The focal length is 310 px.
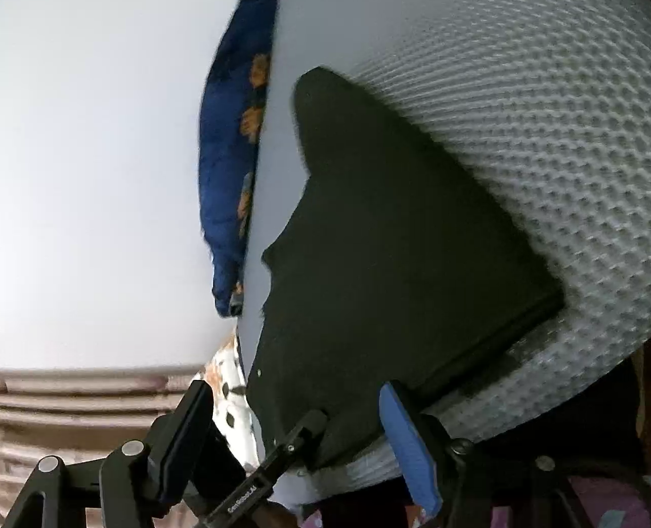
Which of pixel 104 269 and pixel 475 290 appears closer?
pixel 475 290

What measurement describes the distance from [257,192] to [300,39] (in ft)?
1.069

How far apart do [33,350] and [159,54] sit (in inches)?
51.30

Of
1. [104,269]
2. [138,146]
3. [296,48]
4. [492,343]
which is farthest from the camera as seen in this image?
[104,269]

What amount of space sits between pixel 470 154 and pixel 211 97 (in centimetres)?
52.1

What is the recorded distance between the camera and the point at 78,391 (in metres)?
0.985

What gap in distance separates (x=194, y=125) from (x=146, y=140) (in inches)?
4.44

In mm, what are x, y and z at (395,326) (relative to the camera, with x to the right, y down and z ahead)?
(33, 28, 141)

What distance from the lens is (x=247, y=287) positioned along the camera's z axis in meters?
0.736

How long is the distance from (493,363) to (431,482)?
5.7 centimetres

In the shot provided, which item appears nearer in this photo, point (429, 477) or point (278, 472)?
point (429, 477)

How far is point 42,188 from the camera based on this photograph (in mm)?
507

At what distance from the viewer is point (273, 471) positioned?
7.70 inches

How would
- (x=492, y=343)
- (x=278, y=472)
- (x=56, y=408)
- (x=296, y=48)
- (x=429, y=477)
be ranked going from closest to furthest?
(x=429, y=477) < (x=492, y=343) < (x=278, y=472) < (x=296, y=48) < (x=56, y=408)

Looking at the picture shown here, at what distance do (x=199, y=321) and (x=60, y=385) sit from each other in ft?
2.695

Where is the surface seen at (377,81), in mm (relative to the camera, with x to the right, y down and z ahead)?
(36, -120, 176)

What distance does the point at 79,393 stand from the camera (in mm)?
986

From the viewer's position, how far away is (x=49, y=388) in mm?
919

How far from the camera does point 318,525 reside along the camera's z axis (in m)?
0.302

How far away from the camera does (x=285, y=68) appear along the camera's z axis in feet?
1.231

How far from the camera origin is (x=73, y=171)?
525 mm

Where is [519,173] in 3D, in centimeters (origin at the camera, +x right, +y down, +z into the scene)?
(7.0, -3.4, 9.3)

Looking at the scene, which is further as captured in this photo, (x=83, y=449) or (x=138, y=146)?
(x=83, y=449)
